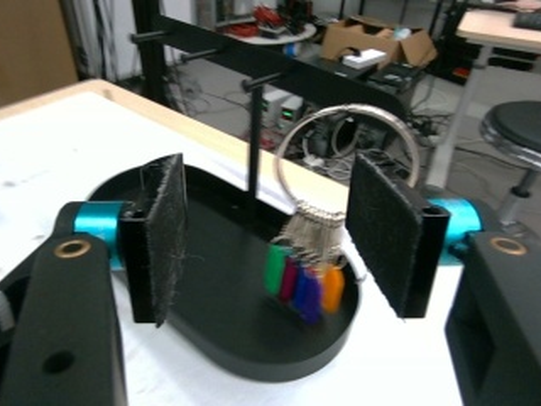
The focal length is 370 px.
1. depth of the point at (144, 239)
I'd estimate 8.0 centimetres.
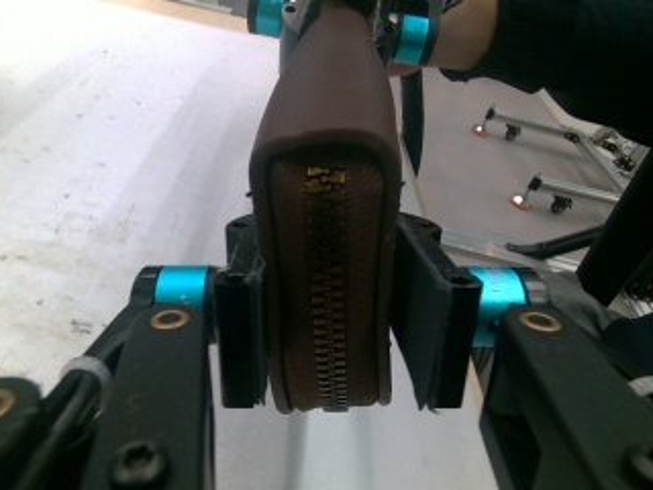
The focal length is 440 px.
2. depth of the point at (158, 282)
I'd estimate 8.3 centimetres.
